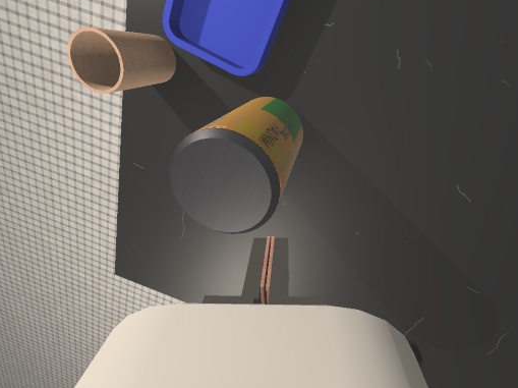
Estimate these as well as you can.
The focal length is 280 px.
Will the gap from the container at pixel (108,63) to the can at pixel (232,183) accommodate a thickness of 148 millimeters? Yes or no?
No.
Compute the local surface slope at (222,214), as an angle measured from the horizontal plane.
0 deg.
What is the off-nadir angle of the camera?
32 deg.
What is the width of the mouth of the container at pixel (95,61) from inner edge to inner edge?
39 millimeters.
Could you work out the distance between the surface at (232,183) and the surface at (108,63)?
168 millimeters.
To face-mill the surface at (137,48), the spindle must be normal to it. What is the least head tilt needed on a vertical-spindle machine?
89 deg.
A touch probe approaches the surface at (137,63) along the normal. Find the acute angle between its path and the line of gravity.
89 deg.
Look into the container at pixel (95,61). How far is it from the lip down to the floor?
65 millimeters.
